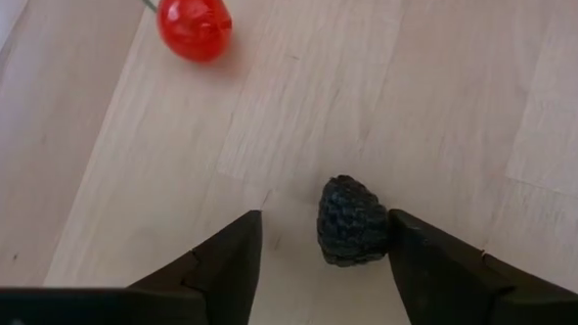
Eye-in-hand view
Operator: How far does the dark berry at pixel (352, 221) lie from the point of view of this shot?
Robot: 92 mm or so.
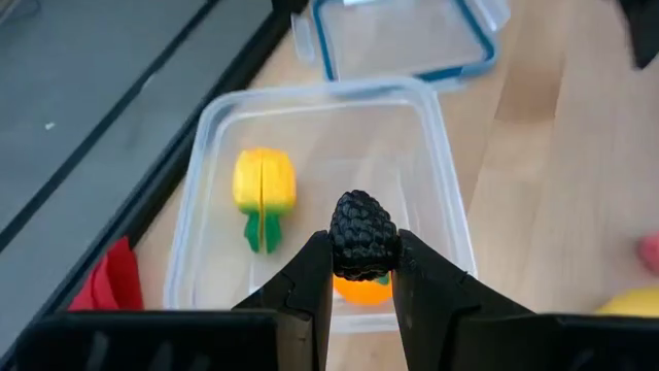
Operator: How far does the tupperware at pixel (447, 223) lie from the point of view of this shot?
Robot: 187 mm or so.
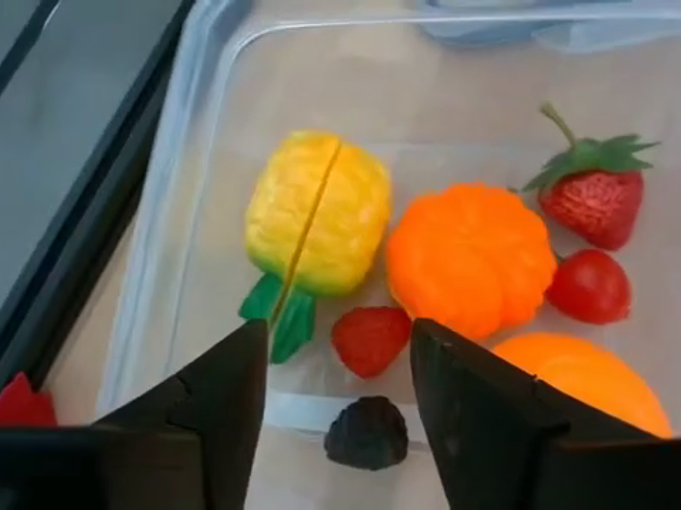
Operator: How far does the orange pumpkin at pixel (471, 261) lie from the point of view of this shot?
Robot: 139 mm or so.
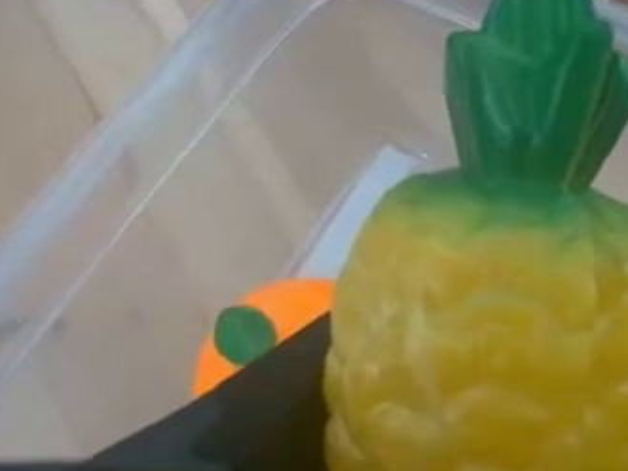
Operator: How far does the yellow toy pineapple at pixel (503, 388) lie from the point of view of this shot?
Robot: 66 mm or so.
